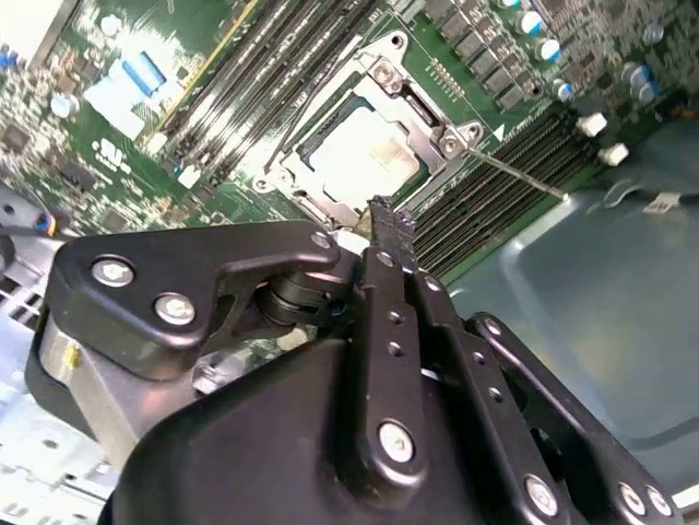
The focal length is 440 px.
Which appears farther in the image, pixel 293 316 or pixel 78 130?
pixel 78 130

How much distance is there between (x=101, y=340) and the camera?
2.62 inches

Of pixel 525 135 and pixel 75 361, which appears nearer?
pixel 75 361

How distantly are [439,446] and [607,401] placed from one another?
0.355 feet

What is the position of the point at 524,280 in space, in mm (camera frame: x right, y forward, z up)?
(90, 221, -10)

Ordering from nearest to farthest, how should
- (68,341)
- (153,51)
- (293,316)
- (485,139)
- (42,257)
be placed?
(68,341), (293,316), (153,51), (485,139), (42,257)

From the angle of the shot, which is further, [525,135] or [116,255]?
[525,135]

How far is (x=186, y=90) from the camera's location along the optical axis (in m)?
0.20

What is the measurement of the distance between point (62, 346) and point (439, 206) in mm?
190

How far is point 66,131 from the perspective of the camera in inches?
8.28

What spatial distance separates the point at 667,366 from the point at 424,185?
0.417 feet

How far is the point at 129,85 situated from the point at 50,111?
1.79 inches

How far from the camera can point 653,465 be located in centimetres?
12.6

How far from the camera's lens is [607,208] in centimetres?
20.9

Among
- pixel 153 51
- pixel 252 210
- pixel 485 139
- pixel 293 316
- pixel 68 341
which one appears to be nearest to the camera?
pixel 68 341

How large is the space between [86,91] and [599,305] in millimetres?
241

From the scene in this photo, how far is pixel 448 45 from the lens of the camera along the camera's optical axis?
19.0cm

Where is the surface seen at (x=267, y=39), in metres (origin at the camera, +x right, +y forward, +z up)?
(-0.035, 0.186, 0.095)

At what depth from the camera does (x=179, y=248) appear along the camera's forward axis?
0.08 metres

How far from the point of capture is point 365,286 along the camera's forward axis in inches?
3.99

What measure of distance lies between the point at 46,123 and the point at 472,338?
0.729 feet

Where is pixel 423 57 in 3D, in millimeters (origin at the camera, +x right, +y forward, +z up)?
(34, 192, 90)

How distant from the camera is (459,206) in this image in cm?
23.0
